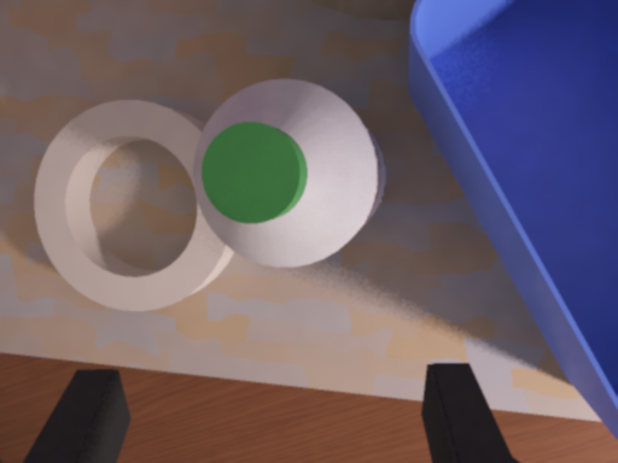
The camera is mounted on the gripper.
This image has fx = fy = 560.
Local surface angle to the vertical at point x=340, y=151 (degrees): 37 deg
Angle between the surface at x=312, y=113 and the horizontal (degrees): 53 deg
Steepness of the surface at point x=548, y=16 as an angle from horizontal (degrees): 0 deg
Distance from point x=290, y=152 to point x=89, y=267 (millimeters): 191 mm
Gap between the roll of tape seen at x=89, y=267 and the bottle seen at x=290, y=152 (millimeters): 10 mm
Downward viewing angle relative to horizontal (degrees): 79 deg
